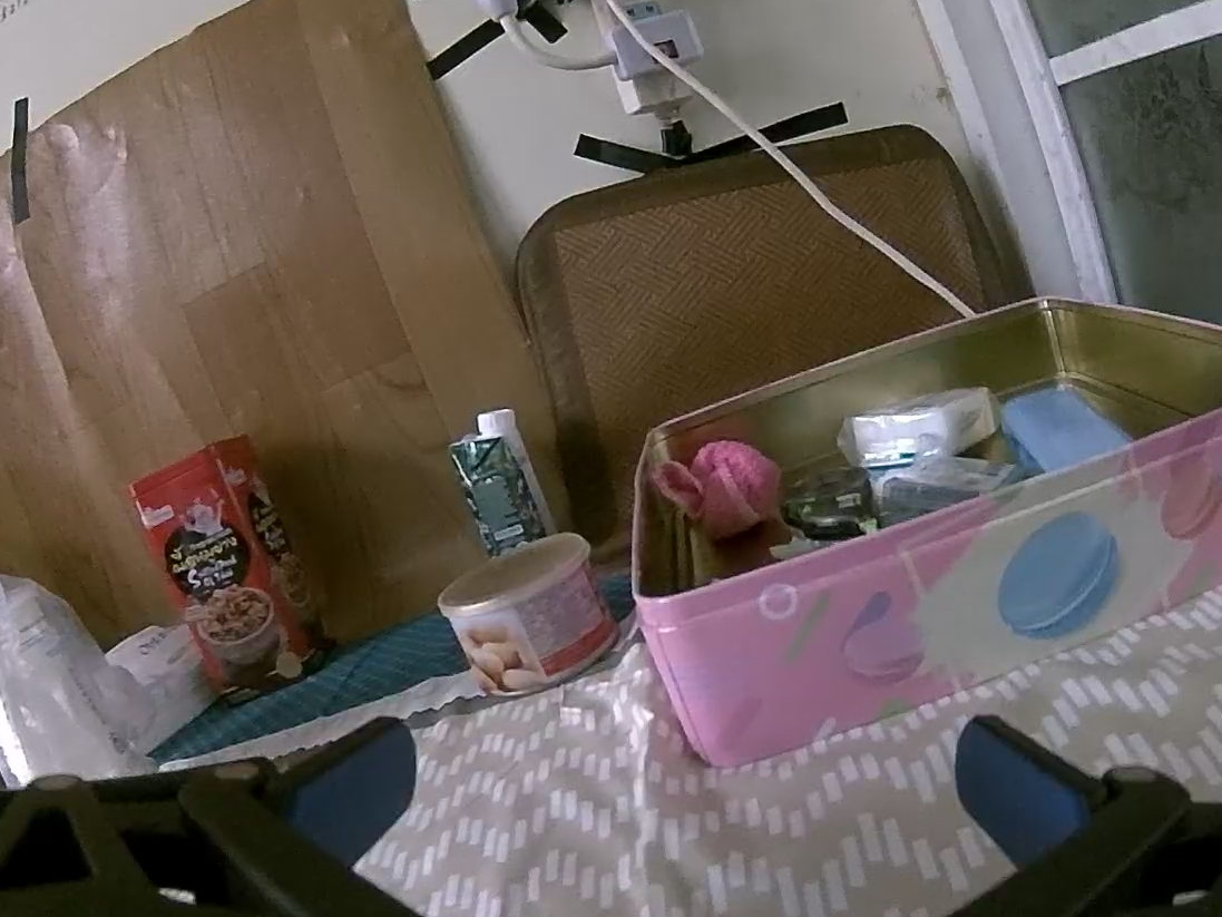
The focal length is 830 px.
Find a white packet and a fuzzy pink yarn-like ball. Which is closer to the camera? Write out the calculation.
White packet: pixel (920, 419), depth ≈ 44.6 cm
Fuzzy pink yarn-like ball: pixel (726, 481), depth ≈ 49.1 cm
Depths: 44.6 < 49.1
Closer: white packet
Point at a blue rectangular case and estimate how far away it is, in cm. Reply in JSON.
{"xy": [1056, 431], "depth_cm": 38.3}
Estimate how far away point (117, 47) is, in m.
0.523
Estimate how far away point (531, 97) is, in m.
0.591
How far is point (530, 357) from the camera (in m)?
0.637
